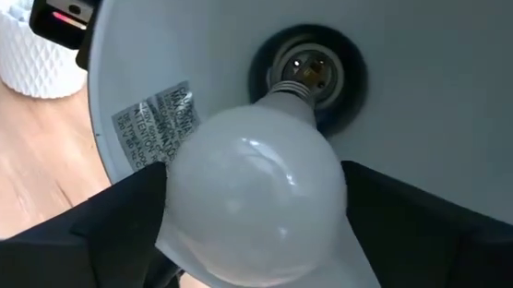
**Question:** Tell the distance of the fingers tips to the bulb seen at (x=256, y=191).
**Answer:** 0.9 inches.

